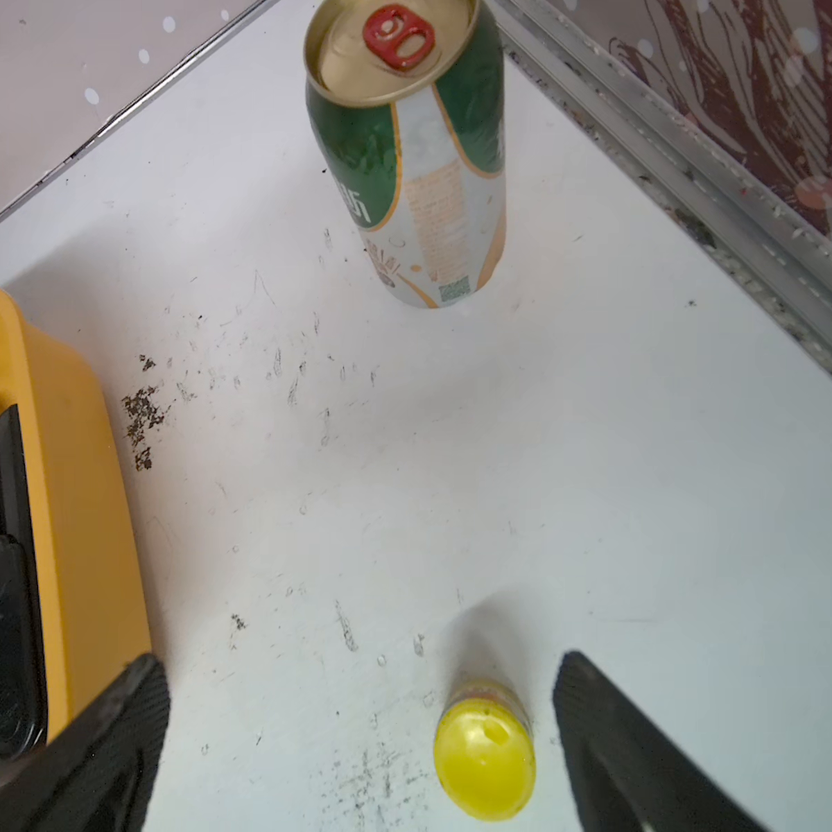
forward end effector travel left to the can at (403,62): 0.100 meters
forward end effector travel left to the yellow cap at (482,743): 0.031 meters
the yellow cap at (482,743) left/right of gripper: right
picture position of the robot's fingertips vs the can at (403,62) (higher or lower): lower
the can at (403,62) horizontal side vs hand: right
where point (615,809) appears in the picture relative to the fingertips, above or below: below
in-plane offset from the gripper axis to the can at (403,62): 0.010 meters to the right, then 0.111 meters up
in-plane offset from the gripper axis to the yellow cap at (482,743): 0.039 meters to the right, then 0.074 meters down
